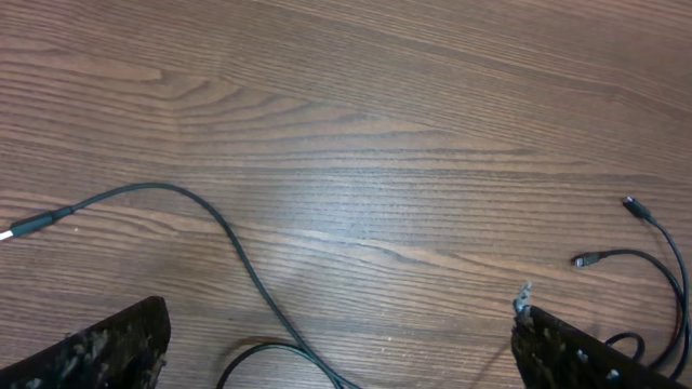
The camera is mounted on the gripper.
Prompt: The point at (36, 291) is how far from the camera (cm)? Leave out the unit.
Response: 26.3

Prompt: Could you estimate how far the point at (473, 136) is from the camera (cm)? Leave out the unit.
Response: 36.2

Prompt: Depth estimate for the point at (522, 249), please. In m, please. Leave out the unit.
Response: 0.354

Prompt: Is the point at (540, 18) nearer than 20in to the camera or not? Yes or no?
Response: Yes

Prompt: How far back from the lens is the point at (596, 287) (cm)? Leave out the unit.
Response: 36.5

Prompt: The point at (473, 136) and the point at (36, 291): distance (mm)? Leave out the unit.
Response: 401

